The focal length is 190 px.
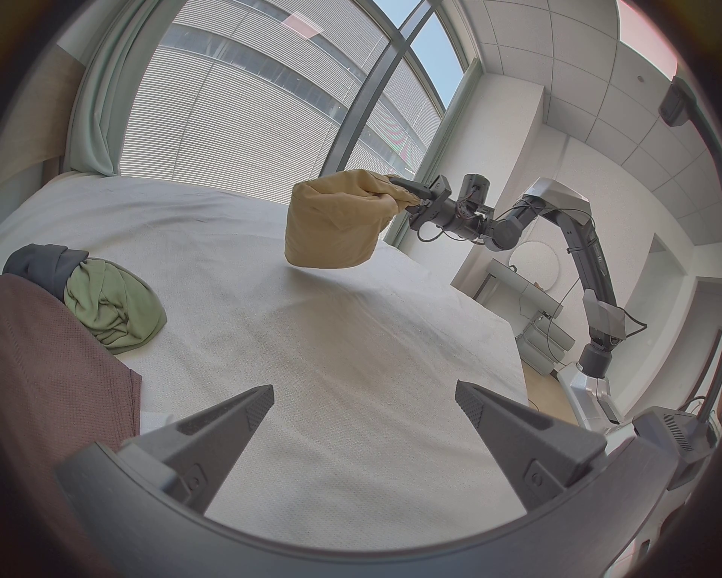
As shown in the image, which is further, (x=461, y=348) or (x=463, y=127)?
(x=463, y=127)

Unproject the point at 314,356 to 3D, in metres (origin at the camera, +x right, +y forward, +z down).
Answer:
(-0.058, 0.237, 0.086)

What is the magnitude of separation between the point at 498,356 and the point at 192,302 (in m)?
0.710

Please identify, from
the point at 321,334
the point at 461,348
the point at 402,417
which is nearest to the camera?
the point at 402,417

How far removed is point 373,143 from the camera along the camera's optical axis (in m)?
1.342

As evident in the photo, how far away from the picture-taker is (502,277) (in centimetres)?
197.5

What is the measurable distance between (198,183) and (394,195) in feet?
3.649

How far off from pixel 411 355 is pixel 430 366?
1.58 inches

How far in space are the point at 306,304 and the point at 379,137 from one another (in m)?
1.650

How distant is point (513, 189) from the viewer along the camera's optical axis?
178.5 cm

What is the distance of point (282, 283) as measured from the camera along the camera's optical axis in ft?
1.125

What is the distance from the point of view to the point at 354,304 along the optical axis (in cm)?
39.4

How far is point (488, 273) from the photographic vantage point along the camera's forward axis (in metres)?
2.155

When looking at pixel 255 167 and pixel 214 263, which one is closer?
pixel 214 263

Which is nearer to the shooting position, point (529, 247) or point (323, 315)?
point (323, 315)

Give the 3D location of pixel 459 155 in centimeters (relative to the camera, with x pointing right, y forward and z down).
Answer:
(104.1, 166.5, -141.1)

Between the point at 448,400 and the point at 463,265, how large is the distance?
6.374 feet

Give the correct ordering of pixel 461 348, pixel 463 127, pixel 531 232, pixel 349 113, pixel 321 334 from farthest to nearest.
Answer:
pixel 531 232 > pixel 463 127 > pixel 349 113 > pixel 461 348 > pixel 321 334

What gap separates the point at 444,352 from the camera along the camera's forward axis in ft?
1.259

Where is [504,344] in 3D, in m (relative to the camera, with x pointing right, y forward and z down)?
(0.537, 0.615, 0.204)

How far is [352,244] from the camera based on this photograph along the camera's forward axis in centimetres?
32.1

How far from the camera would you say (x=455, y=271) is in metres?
1.924

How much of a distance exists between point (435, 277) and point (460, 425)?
886 mm
